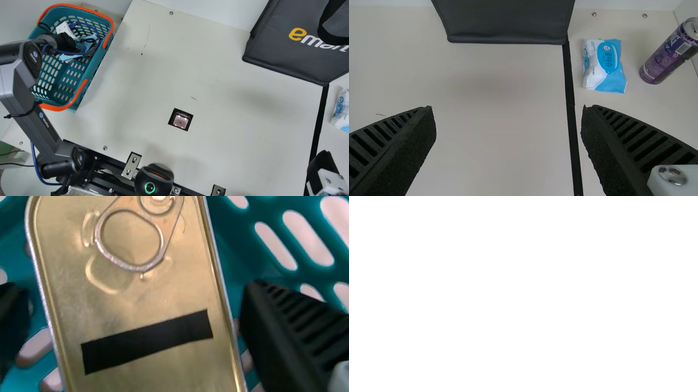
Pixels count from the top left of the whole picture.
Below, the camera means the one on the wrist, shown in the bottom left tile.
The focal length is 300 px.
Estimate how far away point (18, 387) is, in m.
0.135
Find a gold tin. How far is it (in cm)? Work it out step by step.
Pixel: (139, 390)
Edges: (50, 329), (225, 290)
Size in the image = √((225 − 50)² + (329 − 290)²) = 179 px
Real size ≈ 5.8 cm
Distance from the camera = focal length × real size ÷ size in the image = 300 × 5.8 ÷ 179 = 9.7 cm
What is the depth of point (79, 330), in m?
0.094
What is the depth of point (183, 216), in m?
0.099
